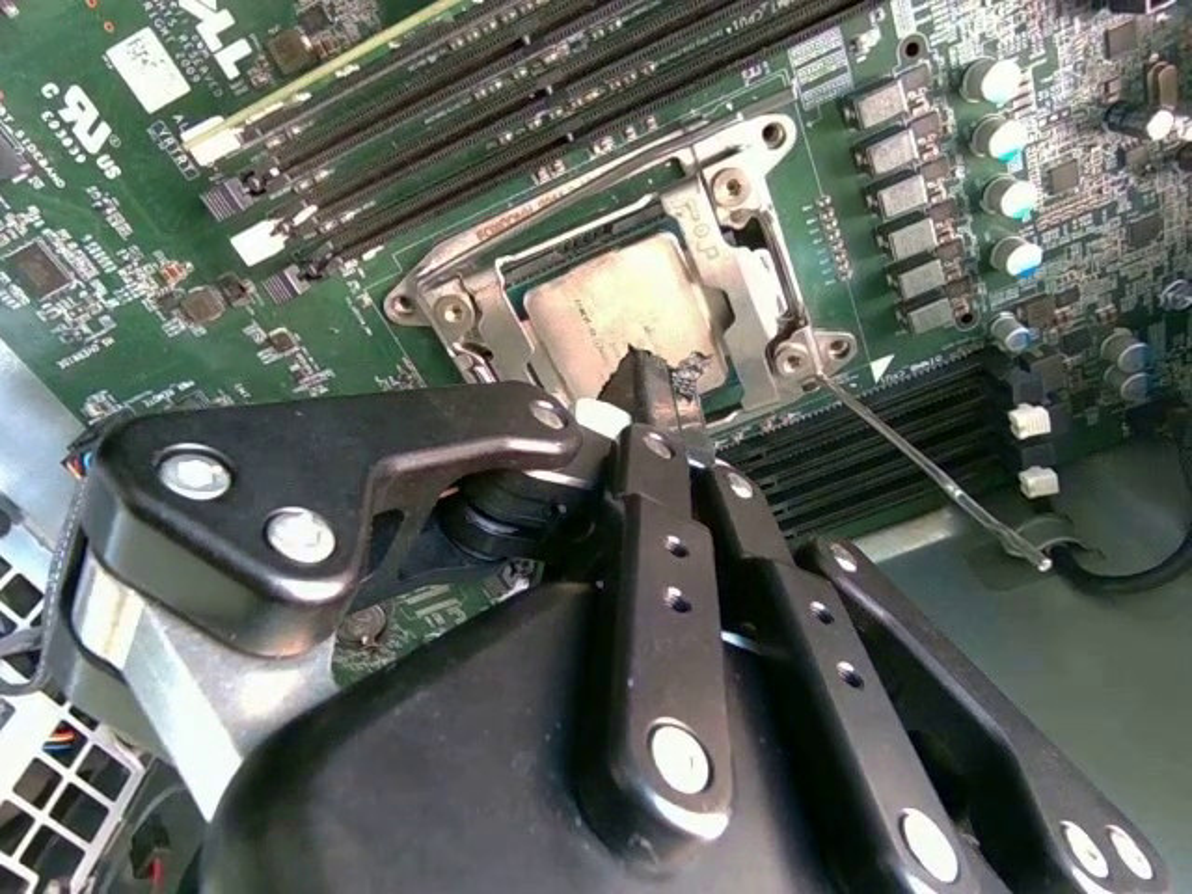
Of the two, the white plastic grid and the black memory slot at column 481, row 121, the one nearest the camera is the black memory slot.
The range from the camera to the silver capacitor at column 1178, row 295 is 18.2 centimeters.
